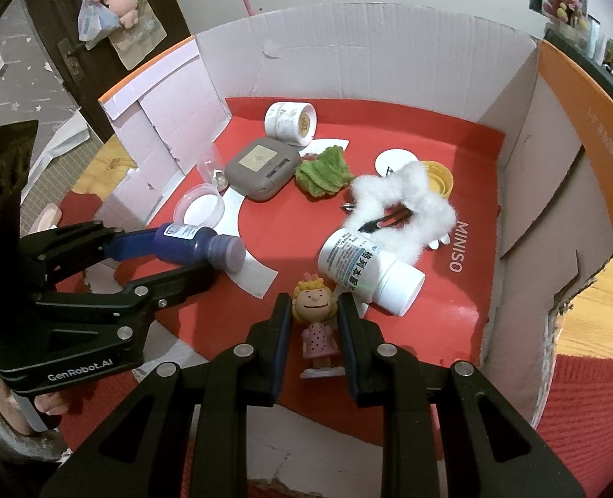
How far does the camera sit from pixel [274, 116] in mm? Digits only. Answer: 173
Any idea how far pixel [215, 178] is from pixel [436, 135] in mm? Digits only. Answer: 171
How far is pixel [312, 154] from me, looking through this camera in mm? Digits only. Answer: 189
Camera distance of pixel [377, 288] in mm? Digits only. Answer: 106
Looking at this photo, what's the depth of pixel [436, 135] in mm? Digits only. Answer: 161
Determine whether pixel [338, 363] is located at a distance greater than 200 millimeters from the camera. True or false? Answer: false
